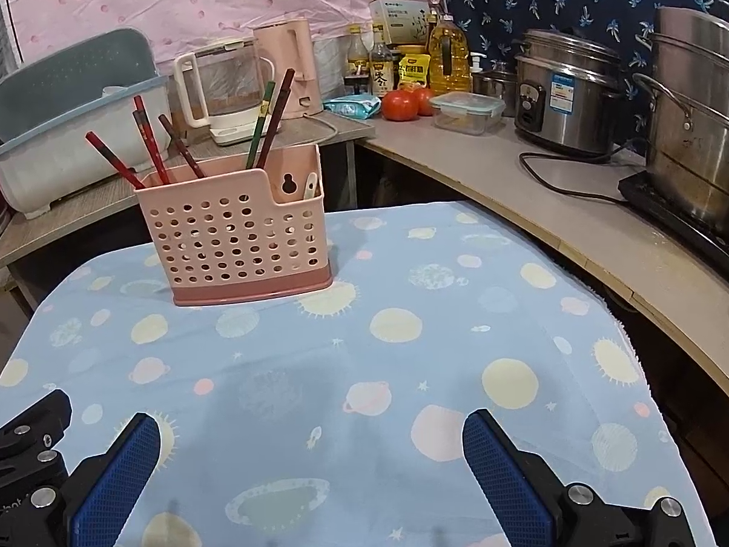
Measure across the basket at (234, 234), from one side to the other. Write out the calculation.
True size ~ 15.8 cm
Edges: (224, 157), (246, 301)
Size in the image = sqrt((246 - 224)**2 + (301 - 157)**2) = 146 px
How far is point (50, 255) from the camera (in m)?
0.59
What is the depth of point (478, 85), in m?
0.81
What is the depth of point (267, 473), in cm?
25.2
